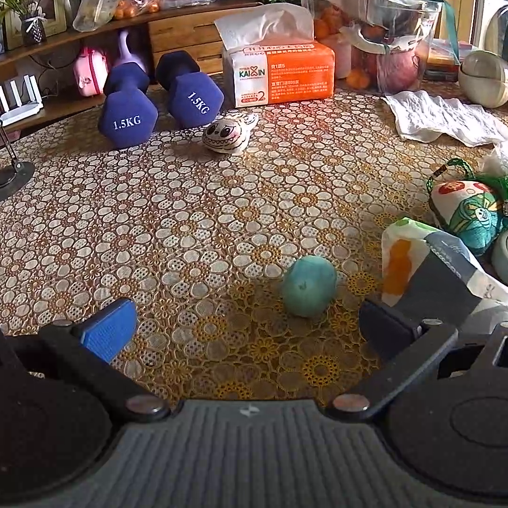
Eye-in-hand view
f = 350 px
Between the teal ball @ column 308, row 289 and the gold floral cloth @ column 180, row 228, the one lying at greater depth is the gold floral cloth.
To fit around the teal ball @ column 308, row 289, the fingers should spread 0.030m.
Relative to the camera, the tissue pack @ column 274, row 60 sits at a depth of 0.385m.
